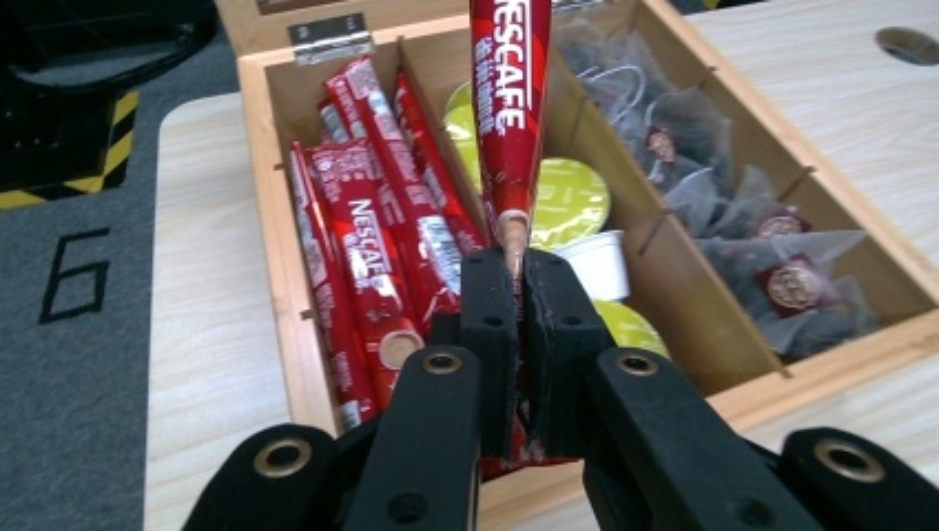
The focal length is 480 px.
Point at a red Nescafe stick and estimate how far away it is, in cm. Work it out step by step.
Location: (510, 178)
Opposite edges: (479, 142), (541, 142)
Size in pixels = 541 - 479 = 62 px
Physical size ≈ 1.5 cm
Distance from the camera = focal length * physical size / size in pixels = 480 * 1.5 / 62 = 11.6 cm
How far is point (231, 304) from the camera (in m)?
0.243
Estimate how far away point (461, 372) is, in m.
0.069
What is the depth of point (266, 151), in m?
0.199
